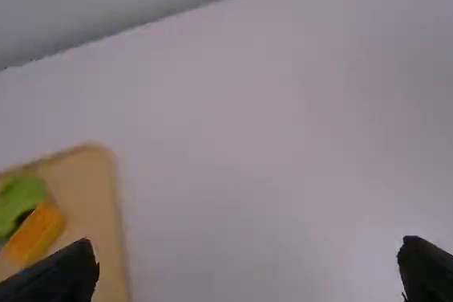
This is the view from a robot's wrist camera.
Would moving the gripper 9 cm in its pointing direction leave it still before the lime-green car? Yes or no? Yes.
Say whether the arm needs to shift left or right to align with the lime-green car. Reply in plain English. Horizontally, the lime-green car is offset from the gripper to the left.
